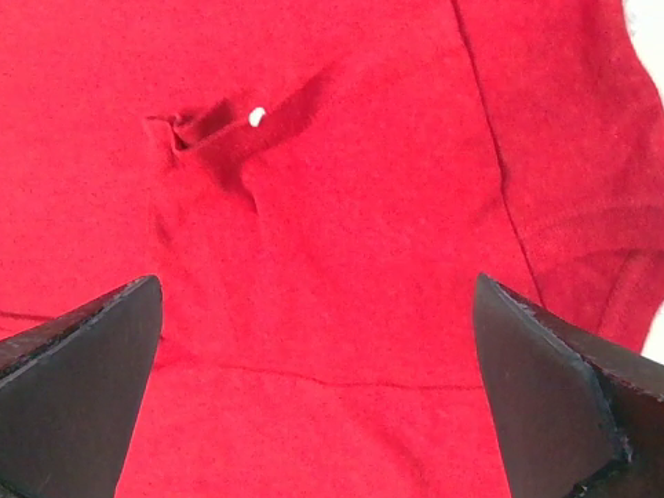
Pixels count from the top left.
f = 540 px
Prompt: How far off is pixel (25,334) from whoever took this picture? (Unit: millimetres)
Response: Around 103 mm.

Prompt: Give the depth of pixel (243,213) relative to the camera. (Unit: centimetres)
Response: Around 27.6 cm.

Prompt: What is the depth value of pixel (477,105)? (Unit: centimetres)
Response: Around 24.6 cm.

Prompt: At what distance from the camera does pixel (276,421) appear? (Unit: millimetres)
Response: Around 296 mm.

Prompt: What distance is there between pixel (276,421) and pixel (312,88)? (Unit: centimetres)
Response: Around 17.5 cm.

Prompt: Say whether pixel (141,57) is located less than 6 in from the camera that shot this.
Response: No.

